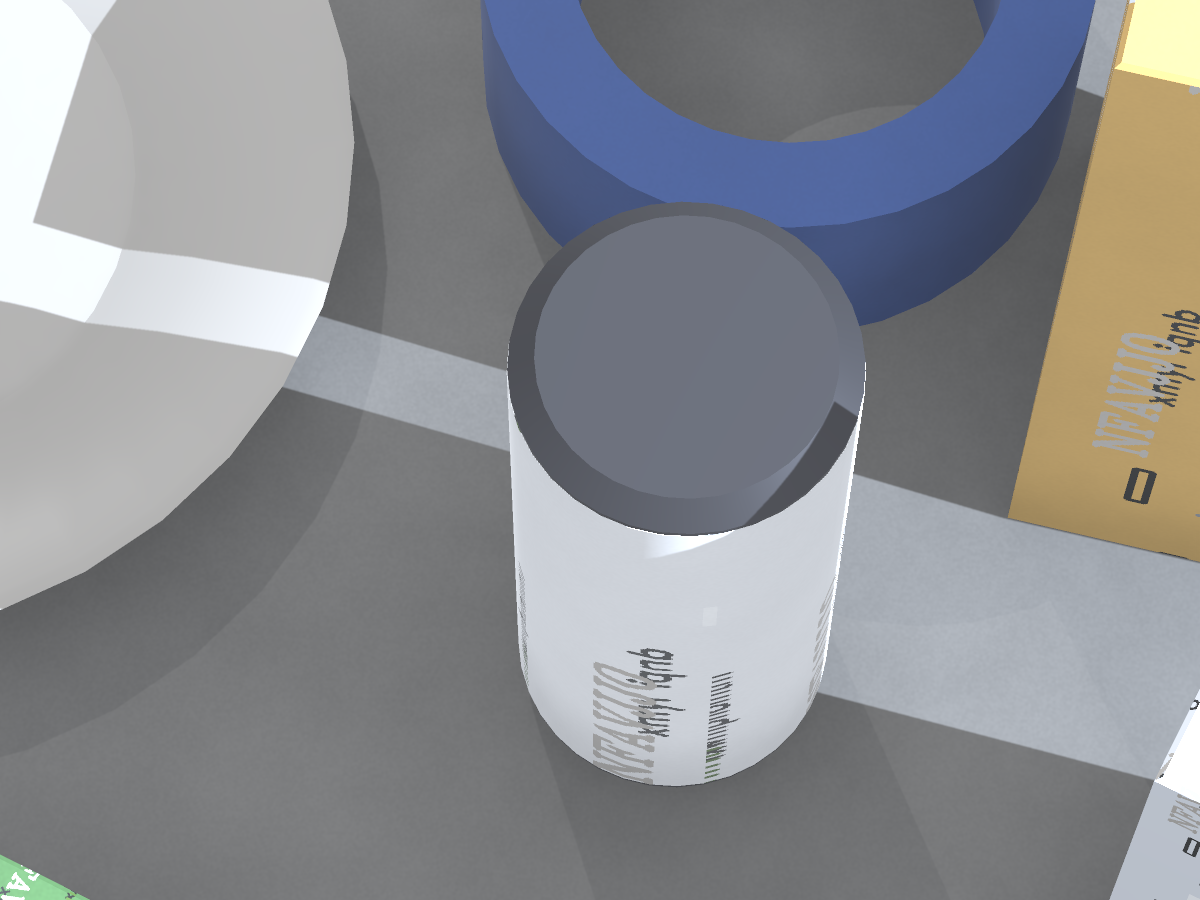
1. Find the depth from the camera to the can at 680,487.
69.0 cm.
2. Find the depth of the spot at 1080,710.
81.8 cm.
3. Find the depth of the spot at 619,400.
69.4 cm.
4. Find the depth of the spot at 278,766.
81.4 cm.
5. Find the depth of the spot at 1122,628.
82.4 cm.
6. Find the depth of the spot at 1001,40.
81.1 cm.
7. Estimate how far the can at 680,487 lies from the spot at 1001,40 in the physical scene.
15.4 cm.
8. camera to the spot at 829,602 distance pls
77.0 cm.
